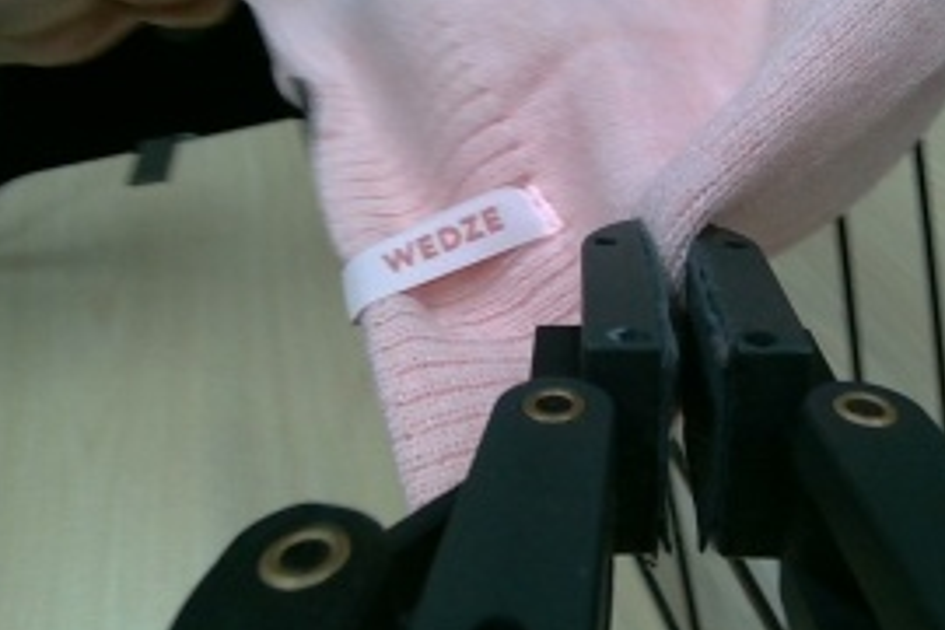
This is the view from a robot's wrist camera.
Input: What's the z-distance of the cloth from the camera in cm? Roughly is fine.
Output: 17
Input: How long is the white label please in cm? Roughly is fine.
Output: 4
